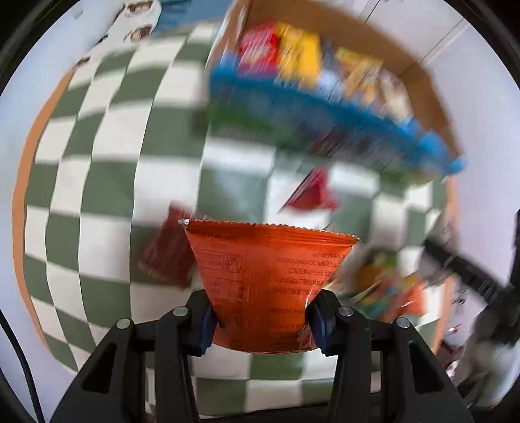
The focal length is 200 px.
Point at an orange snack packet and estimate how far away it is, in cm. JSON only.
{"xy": [266, 276], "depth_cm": 7.6}
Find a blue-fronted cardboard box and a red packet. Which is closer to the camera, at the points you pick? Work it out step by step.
Blue-fronted cardboard box: at (324, 107), depth ~ 13.4 cm
Red packet: at (311, 191), depth ~ 20.8 cm
Depths: 13.4 < 20.8
Answer: blue-fronted cardboard box
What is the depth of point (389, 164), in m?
0.21
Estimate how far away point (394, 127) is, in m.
0.14
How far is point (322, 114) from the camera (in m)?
0.14
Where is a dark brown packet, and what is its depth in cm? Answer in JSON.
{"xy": [166, 253], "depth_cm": 18.3}
